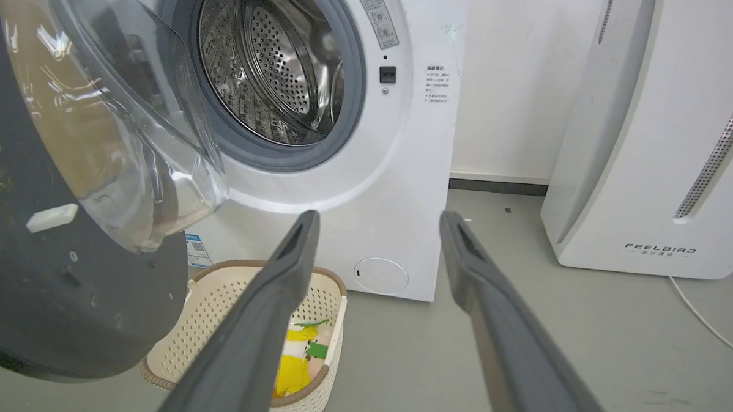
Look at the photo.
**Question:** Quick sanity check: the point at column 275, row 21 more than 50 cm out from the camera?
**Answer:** yes

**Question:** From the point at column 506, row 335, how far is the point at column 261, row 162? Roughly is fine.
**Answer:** about 54 cm

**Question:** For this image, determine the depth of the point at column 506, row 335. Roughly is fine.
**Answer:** about 7 cm

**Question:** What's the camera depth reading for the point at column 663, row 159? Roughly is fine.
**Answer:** about 51 cm

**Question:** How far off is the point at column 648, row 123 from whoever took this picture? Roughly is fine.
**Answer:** about 48 cm

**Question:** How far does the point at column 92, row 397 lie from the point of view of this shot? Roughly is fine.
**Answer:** about 54 cm

